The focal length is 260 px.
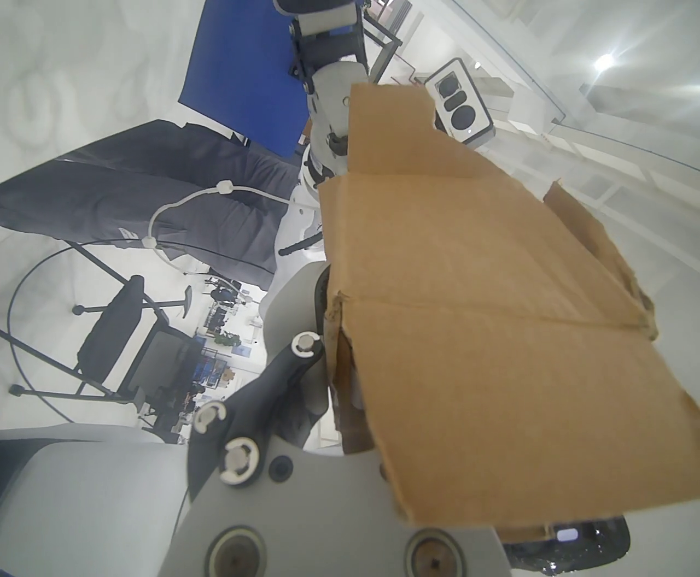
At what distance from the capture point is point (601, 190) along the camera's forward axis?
4.046 meters

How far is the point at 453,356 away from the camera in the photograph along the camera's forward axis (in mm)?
65

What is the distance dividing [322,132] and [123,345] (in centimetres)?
153.4

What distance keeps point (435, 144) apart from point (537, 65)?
254.66 inches

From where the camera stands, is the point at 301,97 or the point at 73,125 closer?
the point at 73,125

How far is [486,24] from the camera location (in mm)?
3912

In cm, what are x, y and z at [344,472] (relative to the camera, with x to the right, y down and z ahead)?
(0.1, 4.0, 5.6)

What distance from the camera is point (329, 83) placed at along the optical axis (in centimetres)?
17.4

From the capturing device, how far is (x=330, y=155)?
8.00 inches

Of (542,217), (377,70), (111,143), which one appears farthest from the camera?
(377,70)

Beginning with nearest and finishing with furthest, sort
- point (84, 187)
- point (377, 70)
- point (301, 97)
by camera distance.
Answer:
1. point (301, 97)
2. point (84, 187)
3. point (377, 70)

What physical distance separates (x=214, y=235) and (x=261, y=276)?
0.166m

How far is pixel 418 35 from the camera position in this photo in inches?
204.81

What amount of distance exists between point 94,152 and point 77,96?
663 mm

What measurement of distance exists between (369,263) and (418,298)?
0.019 meters

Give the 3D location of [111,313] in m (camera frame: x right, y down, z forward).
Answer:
(-0.983, 0.111, 1.084)

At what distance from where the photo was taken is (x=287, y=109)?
0.466 metres

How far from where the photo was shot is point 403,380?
0.061 m

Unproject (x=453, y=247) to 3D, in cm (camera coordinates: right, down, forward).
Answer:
(3.9, -1.4, 9.0)

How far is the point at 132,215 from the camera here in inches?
23.81

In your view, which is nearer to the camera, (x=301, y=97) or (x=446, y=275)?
(x=446, y=275)

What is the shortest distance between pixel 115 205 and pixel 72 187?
0.114 meters

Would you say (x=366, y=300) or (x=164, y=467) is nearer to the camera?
(x=366, y=300)
